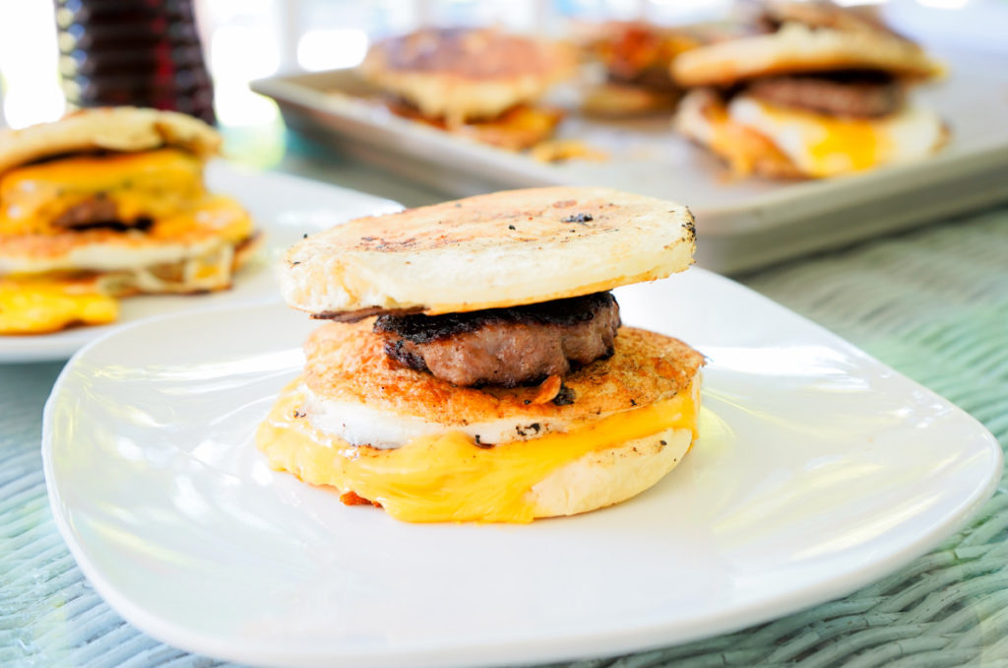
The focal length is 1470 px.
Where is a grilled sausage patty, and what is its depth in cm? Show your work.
Position in the image: (505, 341)
Edges: (386, 351), (618, 327)
Size in the image = √((618 − 386)² + (351 − 327)²) = 233 px
Real size ≈ 5.2 cm
Depth = focal length × real size ÷ size in the image = 1470 × 5.2 ÷ 233 = 32.8 cm
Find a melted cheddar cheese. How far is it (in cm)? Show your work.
Position in the image: (450, 462)
Edges: (275, 468), (695, 432)
Size in the image = √((695 − 275)² + (468 − 432)²) = 422 px
Real size ≈ 9.2 cm
Depth = focal length × real size ÷ size in the image = 1470 × 9.2 ÷ 422 = 32.0 cm
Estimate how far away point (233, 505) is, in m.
0.32
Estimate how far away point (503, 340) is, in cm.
32.5
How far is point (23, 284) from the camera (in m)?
0.45
